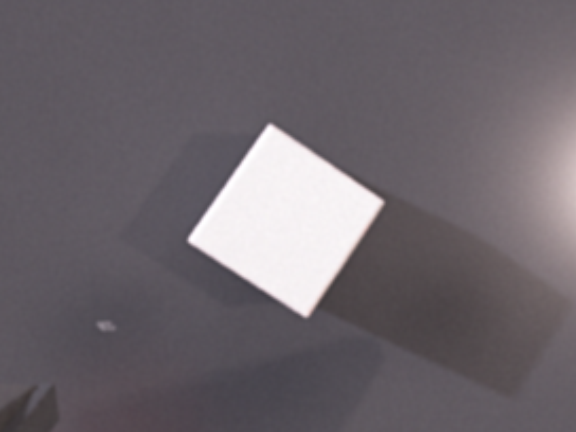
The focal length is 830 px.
Input: how far away is the cube @ (286, 221) from the camera in this shot
A) 6.6 inches
B) 3.2 inches
Output: A) 6.6 inches
Input: Estimate how far from the lens the spot at (462, 11) is.
A) 4.9 inches
B) 11.8 inches
C) 7.6 inches
Output: C) 7.6 inches
Input: If I'm looking through this camera, how far away is the spot at (204, 272)?
A) 4.6 inches
B) 2.8 inches
C) 7.6 inches
Output: C) 7.6 inches
Input: What depth would a depth sensor at the camera report for the spot at (524, 18)?
A) 14.9 inches
B) 7.7 inches
Output: B) 7.7 inches
Input: The cube @ (286, 221) and the spot at (524, 18): distance?
A) 3.2 inches
B) 0.3 inches
C) 0.7 inches
D) 1.5 inches
Output: A) 3.2 inches
Input: How far is the spot at (204, 272) away from the spot at (469, 58)?
A) 3.1 inches
B) 6.4 inches
Output: A) 3.1 inches
